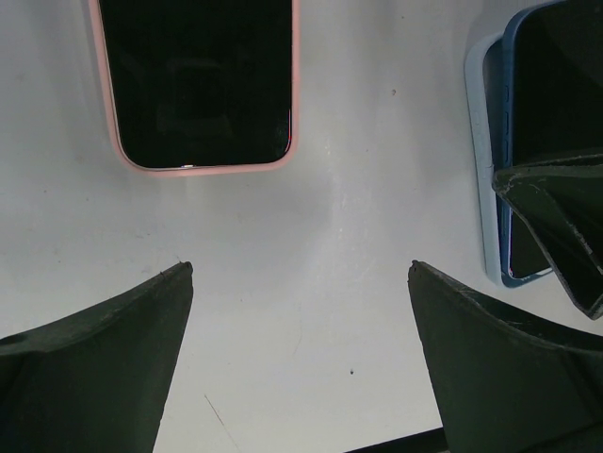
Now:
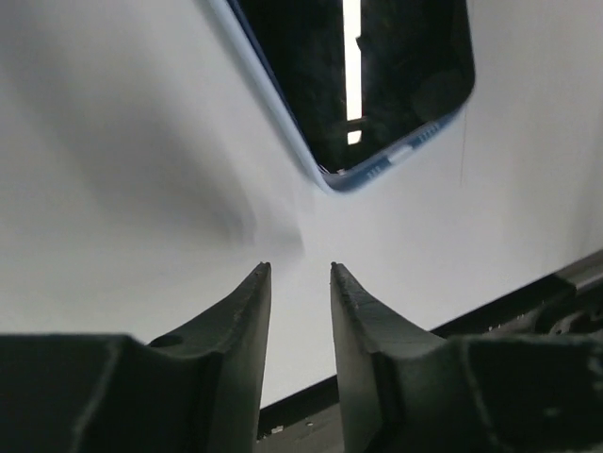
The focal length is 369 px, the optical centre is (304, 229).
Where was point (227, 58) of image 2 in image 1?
[471, 199]
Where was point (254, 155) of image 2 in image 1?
[463, 254]
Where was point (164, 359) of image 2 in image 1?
on the gripper
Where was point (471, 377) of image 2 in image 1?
on the gripper
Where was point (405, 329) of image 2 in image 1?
on the gripper
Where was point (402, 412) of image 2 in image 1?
on the gripper
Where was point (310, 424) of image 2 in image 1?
out of view
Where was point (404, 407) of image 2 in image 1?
on the gripper
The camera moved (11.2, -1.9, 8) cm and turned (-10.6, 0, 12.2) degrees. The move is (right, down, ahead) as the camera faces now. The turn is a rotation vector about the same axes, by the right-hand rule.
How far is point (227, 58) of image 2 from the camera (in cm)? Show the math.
Match in image 1: (471, 199)
Lens distortion: small
With the camera's turn undone = (471, 199) rotated by (10.6, 0, -12.2) degrees = (460, 92)
Disparity in x = 460 - 227 = 233 px
Pixels from centre = 460 - 304 = 156 px
Depth = (focal length * move right - pixels from centre * move ahead) / disparity = (369 * 11.2 - 156 * 8) / 233 = (4132.8 - 1248) / 233 = 2884.8 / 233 = 12.4 cm
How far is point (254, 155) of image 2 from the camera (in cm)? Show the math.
Match in image 1: (463, 254)
Lens distortion: small
With the camera's turn undone = (463, 254) rotated by (10.6, 0, -12.2) degrees = (459, 151)
Disparity in x = 459 - 254 = 205 px
Pixels from centre = 459 - 304 = 155 px
Depth = (focal length * move right - pixels from centre * move ahead) / disparity = (369 * 11.2 - 155 * 8) / 205 = (4132.8 - 1240) / 205 = 2892.8 / 205 = 14.1 cm
